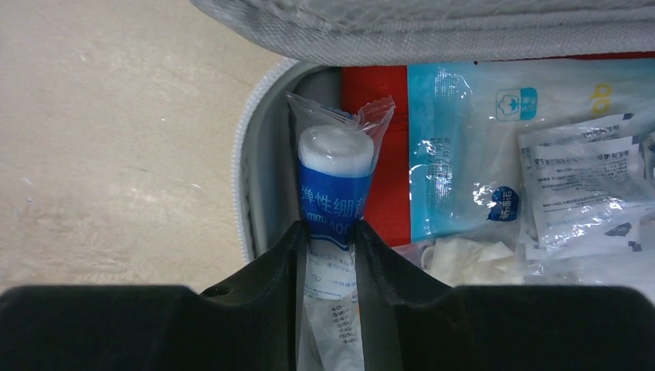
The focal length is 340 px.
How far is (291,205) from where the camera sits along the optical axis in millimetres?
163

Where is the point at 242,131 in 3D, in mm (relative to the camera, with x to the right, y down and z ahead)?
(-28, -18, 102)

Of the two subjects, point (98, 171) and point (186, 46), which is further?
point (98, 171)

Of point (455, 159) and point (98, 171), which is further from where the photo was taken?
point (98, 171)

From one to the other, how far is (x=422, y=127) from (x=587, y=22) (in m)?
0.086

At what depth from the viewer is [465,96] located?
152mm

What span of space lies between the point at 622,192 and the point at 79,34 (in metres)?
0.267

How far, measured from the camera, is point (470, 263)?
0.571 ft

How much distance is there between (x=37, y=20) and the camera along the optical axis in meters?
0.170

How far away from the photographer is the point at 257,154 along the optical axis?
0.368ft

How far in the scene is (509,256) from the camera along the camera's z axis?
0.553 ft

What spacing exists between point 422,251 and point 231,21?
0.151m

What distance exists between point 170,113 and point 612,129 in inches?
8.45

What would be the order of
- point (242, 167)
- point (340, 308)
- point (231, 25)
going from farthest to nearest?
point (340, 308) > point (242, 167) > point (231, 25)

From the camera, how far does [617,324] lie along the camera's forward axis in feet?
0.105

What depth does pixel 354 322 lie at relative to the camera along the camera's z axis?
195mm

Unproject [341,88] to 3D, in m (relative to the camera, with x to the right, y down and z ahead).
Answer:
(0.004, -0.051, 0.166)

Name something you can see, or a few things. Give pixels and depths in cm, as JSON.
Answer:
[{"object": "plastic packets", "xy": [587, 178], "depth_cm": 13.9}, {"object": "wrapped bandage roll", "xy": [336, 170], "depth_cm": 12.5}, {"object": "zip", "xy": [237, 178], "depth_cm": 10.7}]
